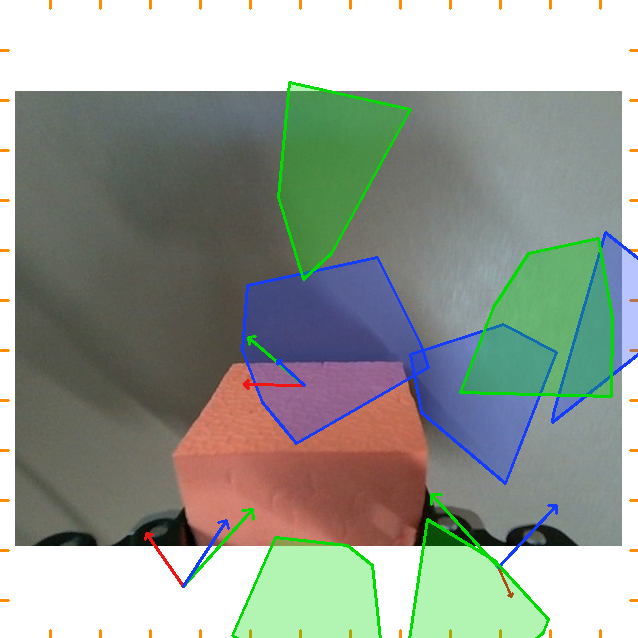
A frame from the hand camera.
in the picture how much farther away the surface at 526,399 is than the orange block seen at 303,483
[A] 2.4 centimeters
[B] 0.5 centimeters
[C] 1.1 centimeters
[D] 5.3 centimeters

[D]

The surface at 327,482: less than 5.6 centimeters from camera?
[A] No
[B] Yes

[A]

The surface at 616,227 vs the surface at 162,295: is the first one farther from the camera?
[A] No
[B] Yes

[A]

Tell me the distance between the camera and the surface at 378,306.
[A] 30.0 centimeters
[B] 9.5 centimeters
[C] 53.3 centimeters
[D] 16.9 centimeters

[D]

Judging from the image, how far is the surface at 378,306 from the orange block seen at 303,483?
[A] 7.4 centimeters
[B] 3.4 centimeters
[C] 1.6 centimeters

[A]

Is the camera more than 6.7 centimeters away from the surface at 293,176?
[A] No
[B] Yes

[B]

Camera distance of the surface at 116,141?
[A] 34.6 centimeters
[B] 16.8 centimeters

[B]

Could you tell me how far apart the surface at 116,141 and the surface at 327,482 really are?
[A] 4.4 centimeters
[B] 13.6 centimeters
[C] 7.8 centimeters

[B]

